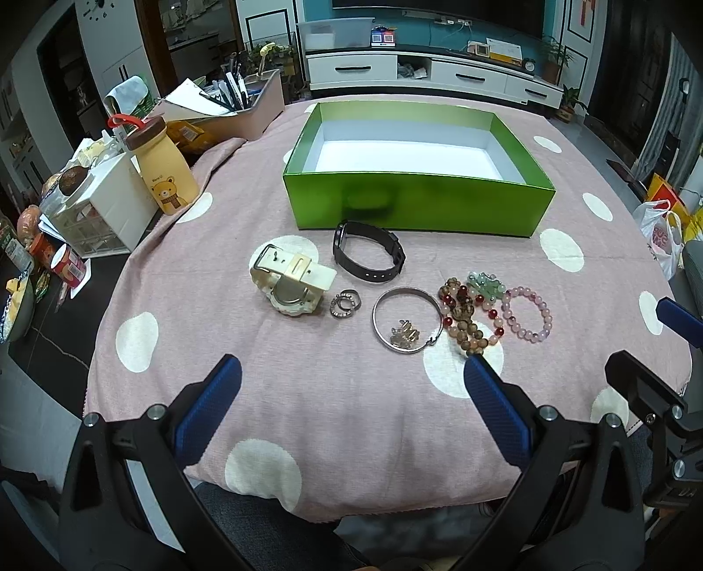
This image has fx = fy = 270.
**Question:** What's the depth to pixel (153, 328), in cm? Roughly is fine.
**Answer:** 23 cm

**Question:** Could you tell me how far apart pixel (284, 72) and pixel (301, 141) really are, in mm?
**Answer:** 1841 mm

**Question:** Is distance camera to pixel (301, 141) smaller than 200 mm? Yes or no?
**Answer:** No

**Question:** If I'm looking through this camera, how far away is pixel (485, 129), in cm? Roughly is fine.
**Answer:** 34 cm

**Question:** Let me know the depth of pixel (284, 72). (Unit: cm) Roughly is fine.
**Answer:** 148 cm

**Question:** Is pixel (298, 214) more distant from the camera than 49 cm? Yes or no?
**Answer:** No

